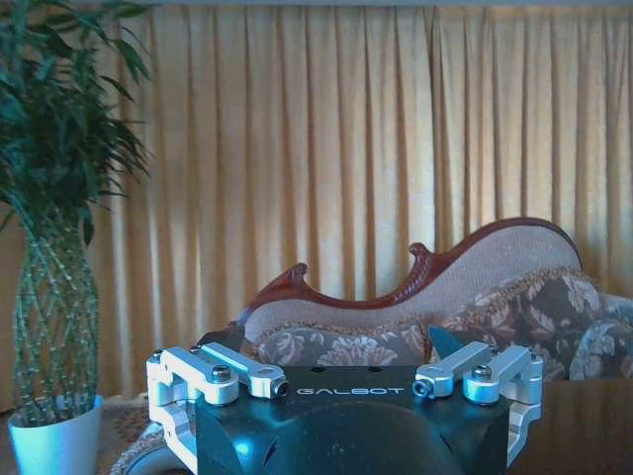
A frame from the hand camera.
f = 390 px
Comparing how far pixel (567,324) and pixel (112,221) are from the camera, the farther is pixel (112,221).
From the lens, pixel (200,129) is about 7.5 feet away.
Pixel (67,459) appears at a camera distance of 5.1 feet.
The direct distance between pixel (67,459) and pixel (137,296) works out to 3.0 feet.
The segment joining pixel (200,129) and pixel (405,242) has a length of 4.6 feet.
